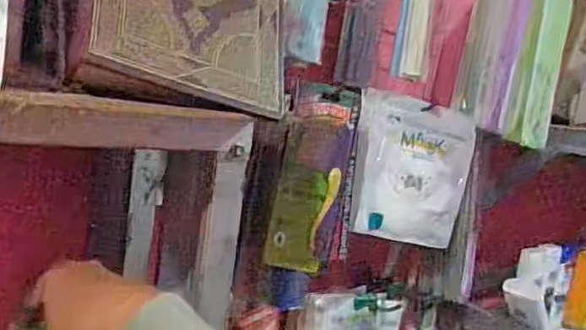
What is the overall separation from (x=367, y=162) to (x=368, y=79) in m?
0.13

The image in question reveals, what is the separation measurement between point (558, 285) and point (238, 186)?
31.75 inches

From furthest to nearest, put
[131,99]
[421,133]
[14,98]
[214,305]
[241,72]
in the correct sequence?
[421,133] > [214,305] > [241,72] > [131,99] > [14,98]

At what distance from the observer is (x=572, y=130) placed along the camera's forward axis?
86.7 cm

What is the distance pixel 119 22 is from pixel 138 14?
0.050ft

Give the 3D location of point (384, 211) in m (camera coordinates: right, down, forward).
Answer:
(0.112, 0.056, 0.721)

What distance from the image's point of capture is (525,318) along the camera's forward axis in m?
0.86

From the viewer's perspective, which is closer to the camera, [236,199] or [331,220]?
[236,199]

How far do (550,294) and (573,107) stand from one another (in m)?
0.36

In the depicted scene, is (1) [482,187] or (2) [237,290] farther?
(1) [482,187]

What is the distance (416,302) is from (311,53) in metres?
0.41

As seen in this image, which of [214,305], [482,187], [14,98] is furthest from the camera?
[482,187]

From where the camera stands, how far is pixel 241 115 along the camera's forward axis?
0.39m

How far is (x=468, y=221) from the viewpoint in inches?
32.68

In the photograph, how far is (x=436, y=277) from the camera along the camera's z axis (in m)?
0.85

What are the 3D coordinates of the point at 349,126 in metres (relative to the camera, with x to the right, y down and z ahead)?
(0.062, -0.042, 0.644)

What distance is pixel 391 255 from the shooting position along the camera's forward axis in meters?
0.86

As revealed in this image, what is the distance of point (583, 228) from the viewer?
3.479 ft

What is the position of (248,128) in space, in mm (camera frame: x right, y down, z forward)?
(-35, -29, 463)

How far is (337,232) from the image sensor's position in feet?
2.14

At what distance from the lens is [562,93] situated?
0.91 m

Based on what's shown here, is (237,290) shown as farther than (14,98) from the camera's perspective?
Yes

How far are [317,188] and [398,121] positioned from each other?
15.8 cm
